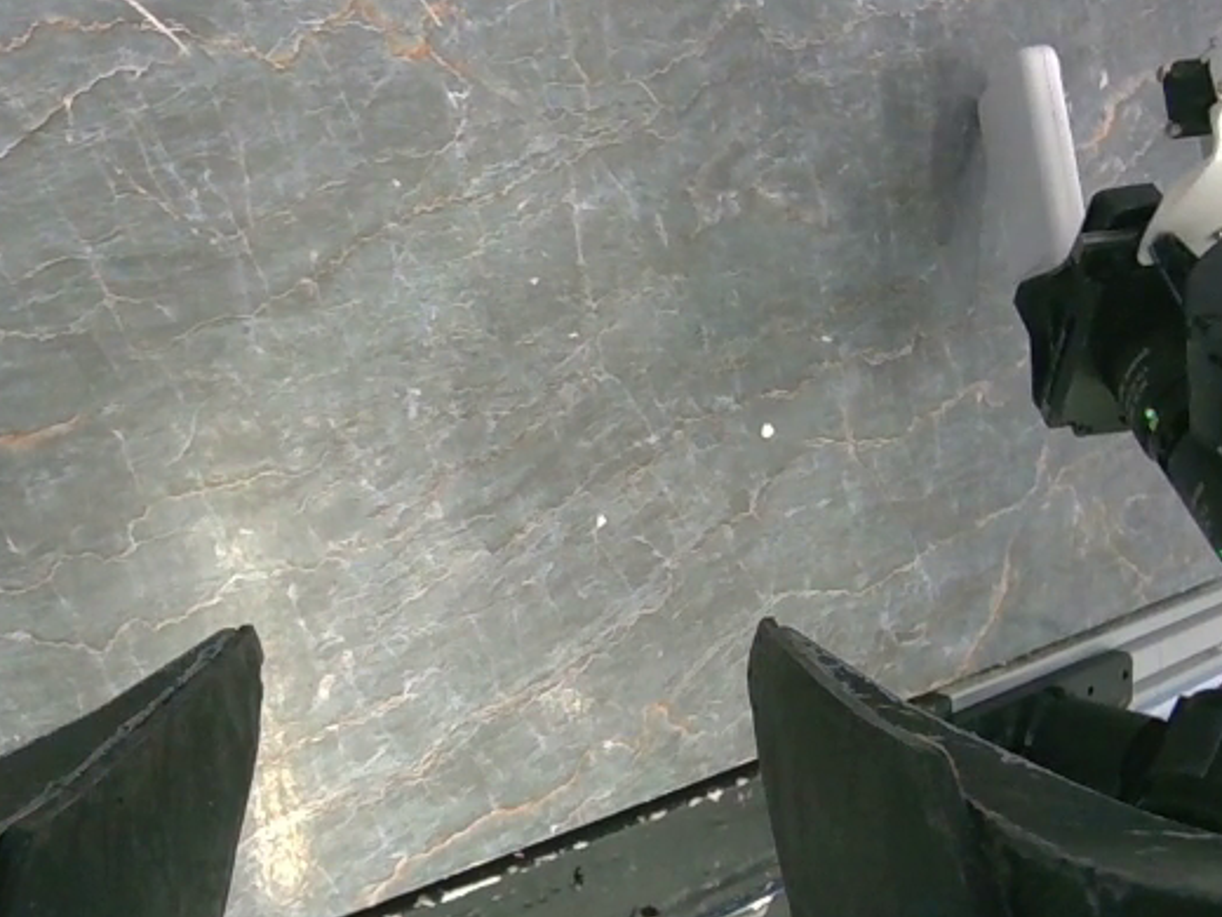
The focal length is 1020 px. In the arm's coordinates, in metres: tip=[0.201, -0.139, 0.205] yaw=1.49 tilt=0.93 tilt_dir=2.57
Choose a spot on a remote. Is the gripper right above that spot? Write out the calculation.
Remote: at (1035, 154)
Spot straight below the gripper: (174, 545)
Offset right in the picture ≈ 0.385 m
Offset up in the picture ≈ 0.167 m
Picture right, in the arm's axes = (cos(yaw), sin(yaw)) = (cos(1.49), sin(1.49)) = (0.081, 0.997)
Picture up, in the arm's axes = (-sin(yaw), cos(yaw)) = (-0.997, 0.081)
Move = offset right · picture right + offset up · picture up = 0.385 · (0.081, 0.997) + 0.167 · (-0.997, 0.081) = (-0.135, 0.397) m
Target = tip + move = (0.201, -0.139) + (-0.135, 0.397) = (0.066, 0.258) m
Length of the move = √((-0.135)² + 0.397²) = 0.419 m
Lined up (within 0.02 m)? 0.419 ≥ 0.02, so no
